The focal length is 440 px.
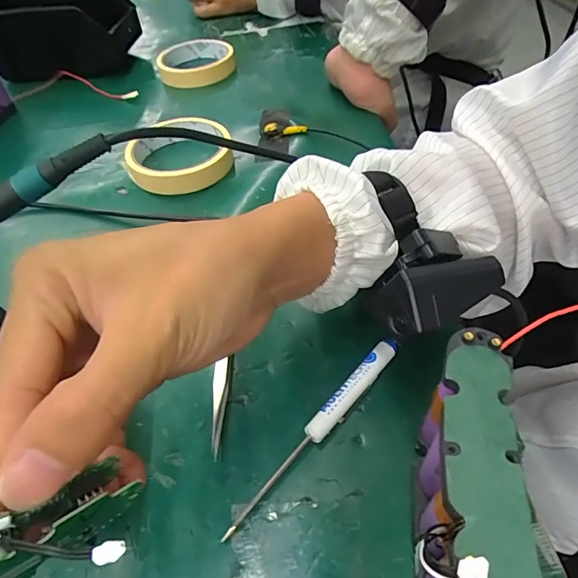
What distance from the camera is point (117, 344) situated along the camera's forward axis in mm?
129

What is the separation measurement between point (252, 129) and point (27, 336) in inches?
13.40

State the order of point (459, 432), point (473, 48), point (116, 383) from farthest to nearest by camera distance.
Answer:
point (473, 48)
point (459, 432)
point (116, 383)

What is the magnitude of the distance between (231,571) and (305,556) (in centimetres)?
3.4

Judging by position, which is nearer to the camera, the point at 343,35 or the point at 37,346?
the point at 37,346

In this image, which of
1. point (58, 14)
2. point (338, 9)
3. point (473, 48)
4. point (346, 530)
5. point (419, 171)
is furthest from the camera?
point (473, 48)

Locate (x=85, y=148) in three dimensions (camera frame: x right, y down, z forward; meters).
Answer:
(-0.094, -0.065, 0.202)

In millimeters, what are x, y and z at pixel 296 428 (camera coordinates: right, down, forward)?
(4, 75, 234)

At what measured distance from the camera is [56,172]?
20.2 cm

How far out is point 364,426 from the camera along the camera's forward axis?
23.4 cm

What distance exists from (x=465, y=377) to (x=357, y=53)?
339 mm

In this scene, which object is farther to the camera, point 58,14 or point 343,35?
point 58,14

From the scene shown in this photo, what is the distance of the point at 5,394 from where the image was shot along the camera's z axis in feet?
0.412

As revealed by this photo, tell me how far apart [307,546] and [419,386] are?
99 millimetres

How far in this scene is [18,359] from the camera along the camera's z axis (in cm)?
13.0

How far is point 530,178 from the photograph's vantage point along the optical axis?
271 millimetres

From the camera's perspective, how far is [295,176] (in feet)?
0.710

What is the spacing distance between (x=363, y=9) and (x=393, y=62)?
0.052 metres

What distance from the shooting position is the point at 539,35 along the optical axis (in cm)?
76.4

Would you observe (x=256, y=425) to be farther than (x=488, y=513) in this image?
Yes

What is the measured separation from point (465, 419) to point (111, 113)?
0.464 meters

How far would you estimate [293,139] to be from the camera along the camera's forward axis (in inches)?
15.56

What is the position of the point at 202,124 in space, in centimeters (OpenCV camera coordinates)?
(-7.8, -14.8, 39.1)
